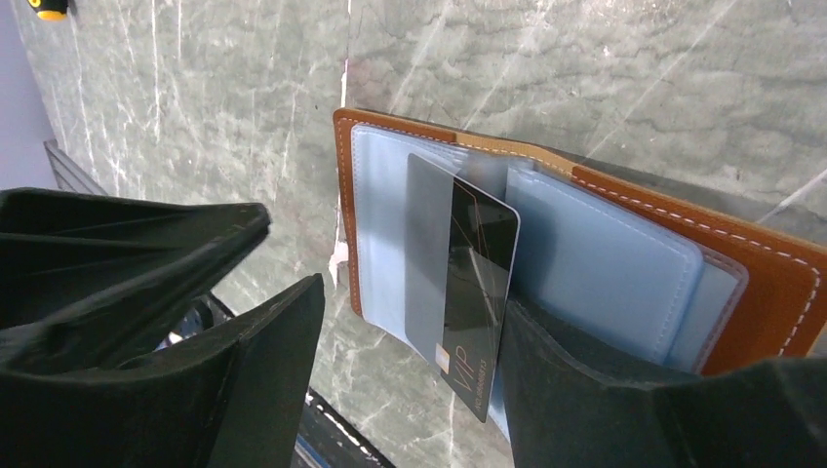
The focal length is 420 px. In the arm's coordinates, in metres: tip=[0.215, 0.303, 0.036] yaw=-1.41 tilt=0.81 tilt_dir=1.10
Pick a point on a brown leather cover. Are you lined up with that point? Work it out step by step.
Brown leather cover: at (779, 316)
Where the gripper would land if it went straight down: (423, 273)
Offset right in the picture: about 0.098 m
Offset up in the picture: about 0.022 m (measured parallel to the ground, though from here the point appears below the landing spot)
Picture right, in the arm's axes = (cos(yaw), sin(yaw)) = (cos(-1.41), sin(-1.41)) = (0.160, -0.987)
Picture up, in the arm's axes = (-sin(yaw), cos(yaw)) = (0.987, 0.160)
Move = offset right * picture right + offset up * picture up = 0.098 * (0.160, -0.987) + 0.022 * (0.987, 0.160) = (0.037, -0.093) m
New position = tip + move = (0.215, 0.303) + (0.037, -0.093) = (0.252, 0.210) m
Length of the move = sqrt(0.037^2 + (-0.093)^2) = 0.100 m
Lined up (within 0.02 m)? 0.100 >= 0.02, so no
